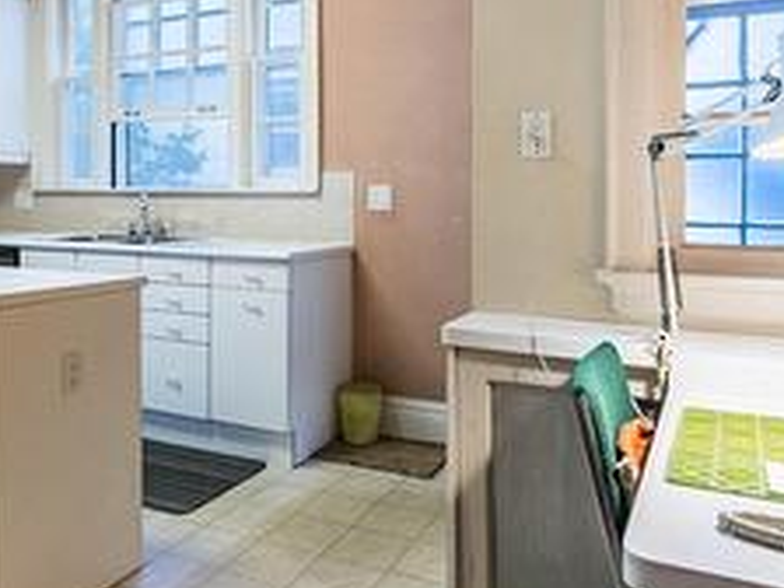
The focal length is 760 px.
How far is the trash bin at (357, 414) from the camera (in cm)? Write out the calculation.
Edges: (360, 381), (360, 446)
True size ≈ 30.4 cm
Size in the image = 446 - 381 = 65 px
Depth = focal length × true size / size in the image = 760 × 30.4 / 65 = 355.4 cm
